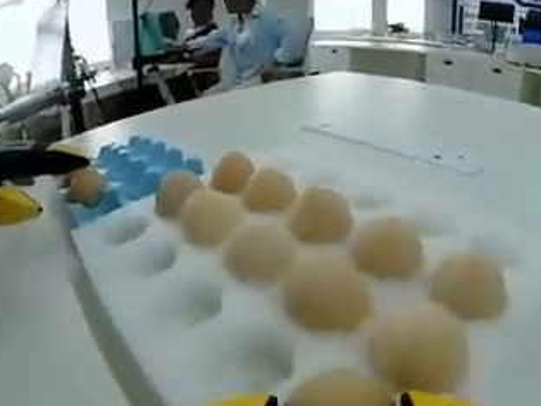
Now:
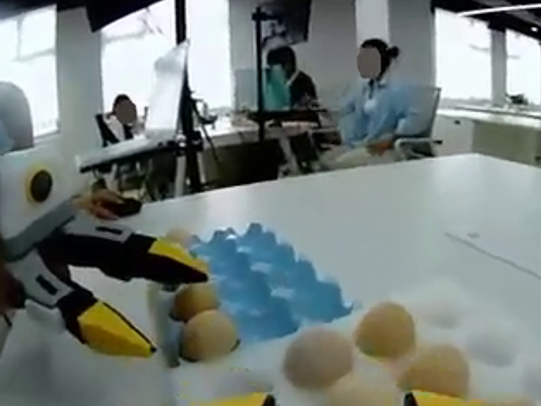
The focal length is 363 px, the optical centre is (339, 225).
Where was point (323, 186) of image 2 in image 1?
[195, 107]
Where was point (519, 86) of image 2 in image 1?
[399, 16]
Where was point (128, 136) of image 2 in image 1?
[13, 100]
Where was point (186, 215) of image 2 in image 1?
[75, 144]
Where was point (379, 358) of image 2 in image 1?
[228, 192]
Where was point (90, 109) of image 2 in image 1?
out of view
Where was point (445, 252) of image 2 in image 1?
[299, 137]
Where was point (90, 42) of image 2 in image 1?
out of view
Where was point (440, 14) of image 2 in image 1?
out of view
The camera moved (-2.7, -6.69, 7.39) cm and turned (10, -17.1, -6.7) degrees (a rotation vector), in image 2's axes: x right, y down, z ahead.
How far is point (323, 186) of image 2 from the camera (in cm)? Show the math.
Same point in image 1: (195, 107)
Lens distortion: too large to triangulate
Depth by eye ≈ 77.0 cm
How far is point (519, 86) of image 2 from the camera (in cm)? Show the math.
Same point in image 1: (399, 16)
Lens distortion: too large to triangulate
Depth by eye ≈ 592.8 cm
